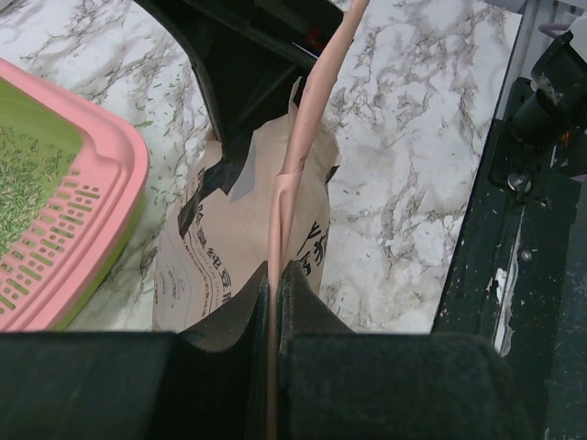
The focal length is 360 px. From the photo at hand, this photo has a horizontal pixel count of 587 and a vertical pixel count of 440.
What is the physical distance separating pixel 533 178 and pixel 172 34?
1.579ft

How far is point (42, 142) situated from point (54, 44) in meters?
0.17

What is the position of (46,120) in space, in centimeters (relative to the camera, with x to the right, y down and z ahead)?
(-29.5, -12.3, 41.8)

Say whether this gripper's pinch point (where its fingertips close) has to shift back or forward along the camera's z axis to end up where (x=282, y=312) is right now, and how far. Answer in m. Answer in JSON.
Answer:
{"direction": "back", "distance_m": 0.056}

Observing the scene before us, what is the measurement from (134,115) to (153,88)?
4.9 cm

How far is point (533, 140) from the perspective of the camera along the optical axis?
46.7cm

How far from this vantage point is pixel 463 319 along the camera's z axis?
0.39m

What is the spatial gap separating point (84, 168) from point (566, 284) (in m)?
0.52

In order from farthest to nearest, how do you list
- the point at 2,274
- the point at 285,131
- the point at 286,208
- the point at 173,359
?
the point at 2,274 → the point at 285,131 → the point at 286,208 → the point at 173,359

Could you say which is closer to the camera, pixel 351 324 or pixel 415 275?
pixel 351 324

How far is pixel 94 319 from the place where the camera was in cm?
36.0

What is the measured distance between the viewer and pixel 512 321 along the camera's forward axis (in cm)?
38.7

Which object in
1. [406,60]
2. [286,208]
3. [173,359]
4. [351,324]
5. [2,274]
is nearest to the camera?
[173,359]

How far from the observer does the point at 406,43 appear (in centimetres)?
55.1

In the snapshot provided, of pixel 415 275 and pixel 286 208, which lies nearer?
pixel 286 208

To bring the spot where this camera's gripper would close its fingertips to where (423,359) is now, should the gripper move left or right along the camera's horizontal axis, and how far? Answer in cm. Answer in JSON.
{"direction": "right", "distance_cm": 1.8}

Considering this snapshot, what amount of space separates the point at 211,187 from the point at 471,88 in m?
0.48

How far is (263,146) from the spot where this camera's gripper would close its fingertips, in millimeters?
67

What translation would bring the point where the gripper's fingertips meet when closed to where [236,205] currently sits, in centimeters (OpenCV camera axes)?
(-2.3, -2.8, 3.2)

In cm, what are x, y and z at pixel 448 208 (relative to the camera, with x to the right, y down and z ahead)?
(18.7, -2.0, 44.1)

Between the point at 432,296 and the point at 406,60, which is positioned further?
the point at 406,60

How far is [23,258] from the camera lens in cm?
29.1

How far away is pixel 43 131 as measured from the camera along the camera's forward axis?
17.03 inches

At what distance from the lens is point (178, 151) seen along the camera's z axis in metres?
0.45

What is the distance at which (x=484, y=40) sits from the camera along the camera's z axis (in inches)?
22.31

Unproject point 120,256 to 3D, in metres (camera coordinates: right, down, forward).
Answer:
(-0.191, 0.034, 0.388)

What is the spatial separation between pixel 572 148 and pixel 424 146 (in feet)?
0.69
